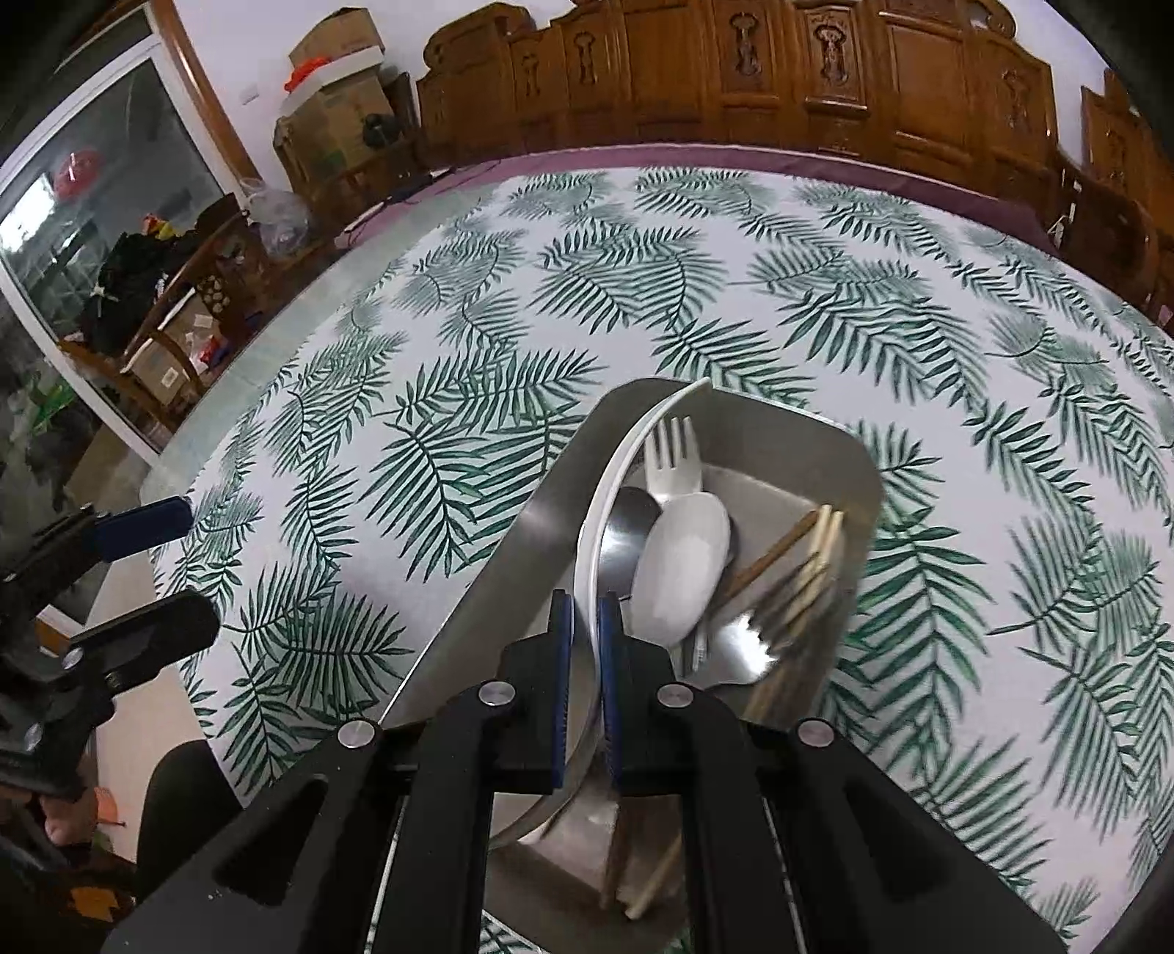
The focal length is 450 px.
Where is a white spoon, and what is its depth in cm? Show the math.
Pixel: (682, 561)
Edge pixels: (641, 553), (718, 582)
Apparent size = √((718 − 641)² + (582 − 553)²) = 82 px
Physical size ≈ 3.2 cm
Distance = focal length × physical size / apparent size = 450 × 3.2 / 82 = 17.6 cm
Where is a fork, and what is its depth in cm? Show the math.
Pixel: (670, 448)
Edge pixels: (645, 466), (699, 454)
Apparent size = √((699 − 645)² + (466 − 454)²) = 55 px
Physical size ≈ 2.5 cm
Distance = focal length × physical size / apparent size = 450 × 2.5 / 55 = 20.5 cm
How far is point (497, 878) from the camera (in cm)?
13.7
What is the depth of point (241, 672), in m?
0.225
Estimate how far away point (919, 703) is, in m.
0.134
